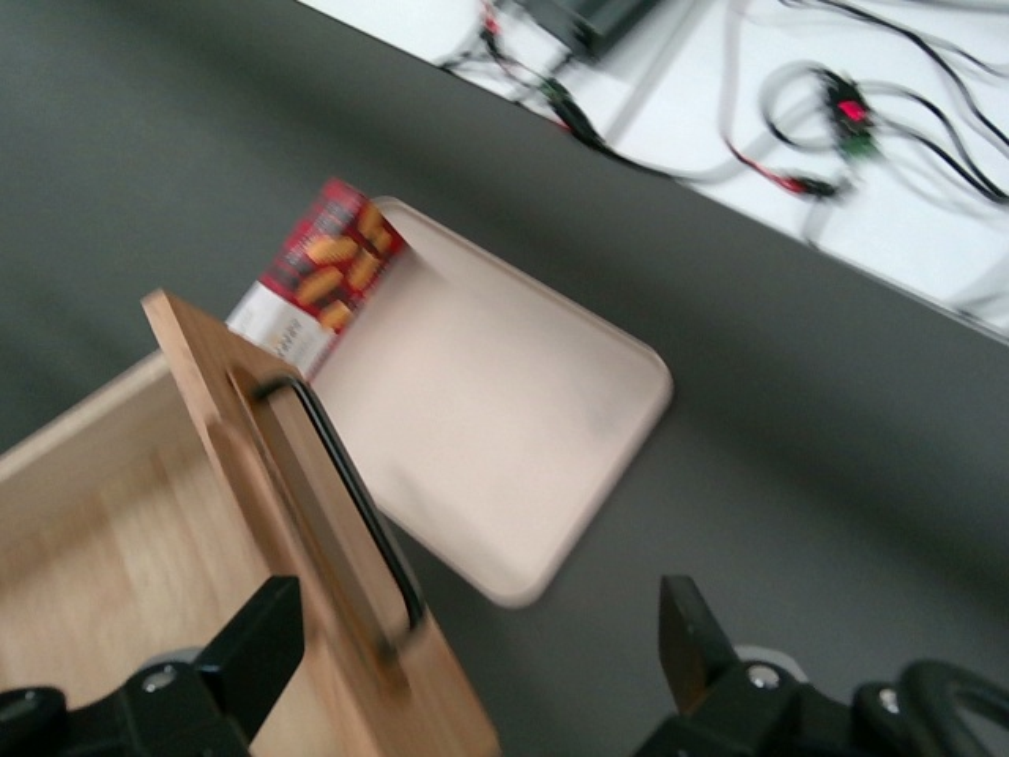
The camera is 22.3 inches above the tabletop.
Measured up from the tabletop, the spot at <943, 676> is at 17.9 inches.
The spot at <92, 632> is 10.1 inches above the tabletop.
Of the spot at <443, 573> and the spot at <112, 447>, the spot at <443, 573> is lower.
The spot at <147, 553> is 10.2 inches above the tabletop.
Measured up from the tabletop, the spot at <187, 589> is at 10.3 inches.
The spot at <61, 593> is 10.0 inches above the tabletop.
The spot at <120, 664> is 10.2 inches above the tabletop.
